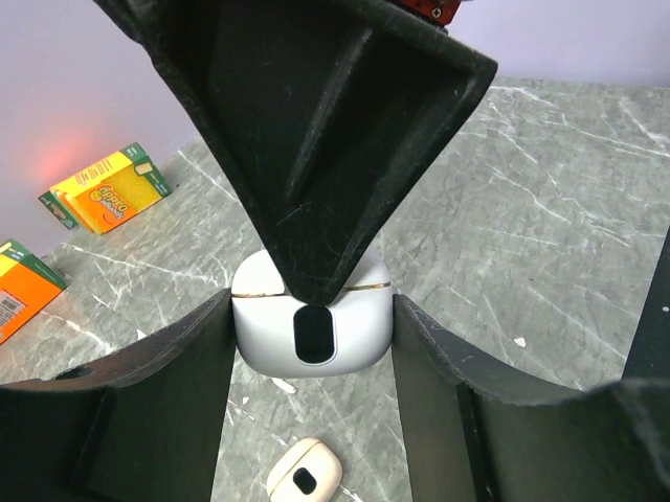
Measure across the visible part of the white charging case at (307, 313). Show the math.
True size ≈ 5.1 cm
Opposite edges: (234, 314), (393, 313)
Apparent size = √((393 - 234)² + (314 - 313)²) = 159 px
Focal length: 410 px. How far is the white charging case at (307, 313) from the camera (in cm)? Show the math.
Distance = focal length × true size / apparent size = 410 × 5.1 / 159 = 13.2 cm
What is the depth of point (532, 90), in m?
0.583
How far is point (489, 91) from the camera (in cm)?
60.8
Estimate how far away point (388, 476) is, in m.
0.298
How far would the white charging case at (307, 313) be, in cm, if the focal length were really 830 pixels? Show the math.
Distance = focal length × true size / apparent size = 830 × 5.1 / 159 = 26.6 cm
